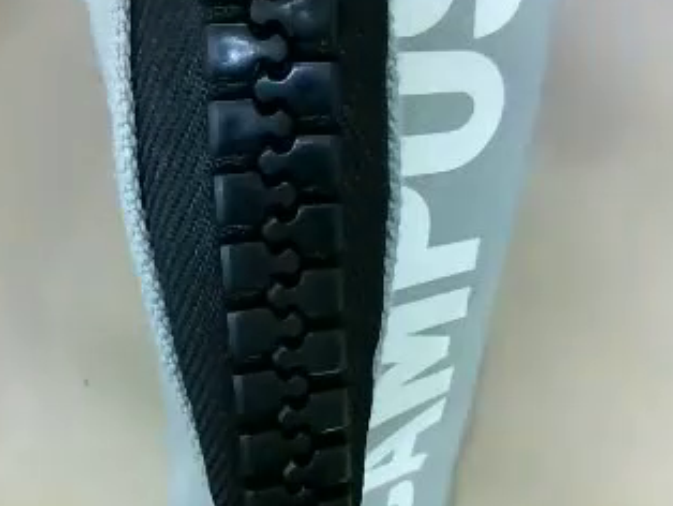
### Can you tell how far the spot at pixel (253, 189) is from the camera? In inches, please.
About 3.0 inches.

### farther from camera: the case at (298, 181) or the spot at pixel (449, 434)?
The spot at pixel (449, 434).

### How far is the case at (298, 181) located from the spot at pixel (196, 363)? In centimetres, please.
About 2.4 centimetres.

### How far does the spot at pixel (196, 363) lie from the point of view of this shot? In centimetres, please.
About 8.4 centimetres.

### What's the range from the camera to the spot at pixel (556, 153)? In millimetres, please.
About 172 millimetres.

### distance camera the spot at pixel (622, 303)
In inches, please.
About 7.4 inches.

